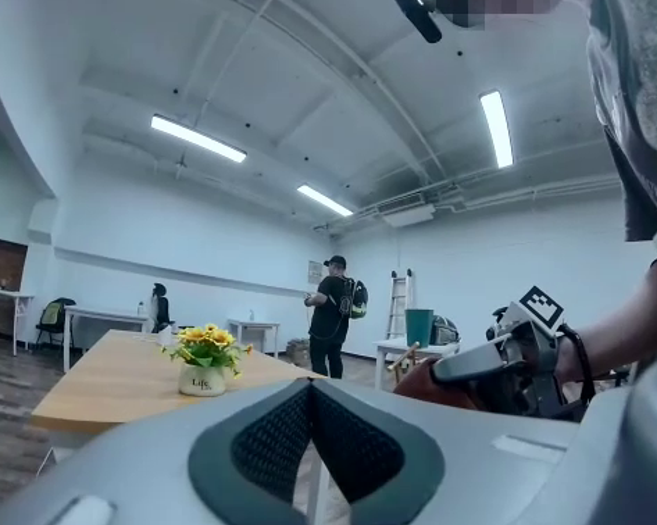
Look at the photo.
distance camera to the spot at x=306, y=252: 4.97 metres.
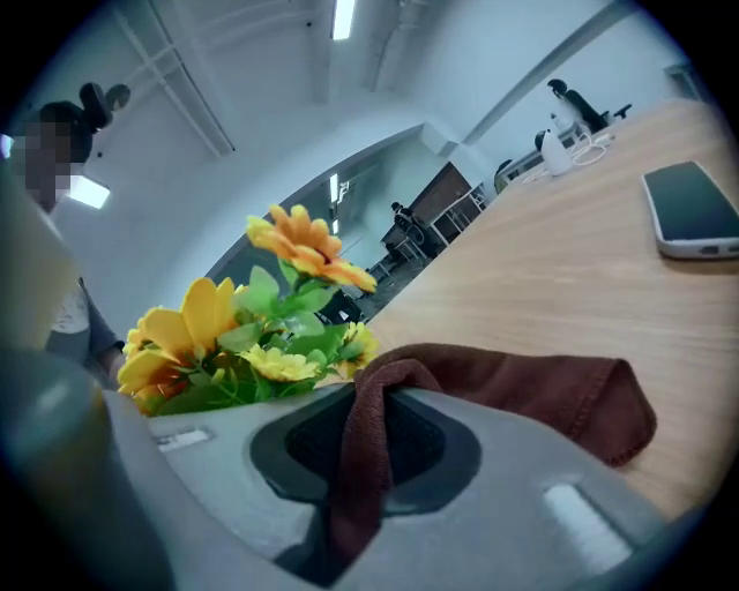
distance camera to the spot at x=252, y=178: 1.70 metres.
